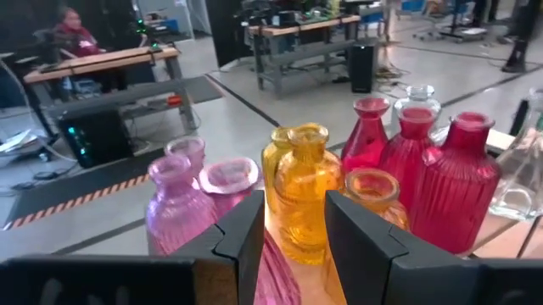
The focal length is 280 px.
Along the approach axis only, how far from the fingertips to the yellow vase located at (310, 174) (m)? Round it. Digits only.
0.11
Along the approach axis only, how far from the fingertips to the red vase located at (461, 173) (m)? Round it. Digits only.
0.11
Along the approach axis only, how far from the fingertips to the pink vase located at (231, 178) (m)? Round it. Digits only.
0.04
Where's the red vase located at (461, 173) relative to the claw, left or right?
right
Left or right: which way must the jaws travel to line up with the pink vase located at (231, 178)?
left
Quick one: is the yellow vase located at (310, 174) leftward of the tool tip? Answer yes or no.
no
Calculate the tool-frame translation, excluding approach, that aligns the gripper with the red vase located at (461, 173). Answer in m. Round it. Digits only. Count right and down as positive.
[0.14, 0.03]
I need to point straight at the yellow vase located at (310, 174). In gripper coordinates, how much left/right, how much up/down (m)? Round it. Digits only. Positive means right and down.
[0.02, 0.04]
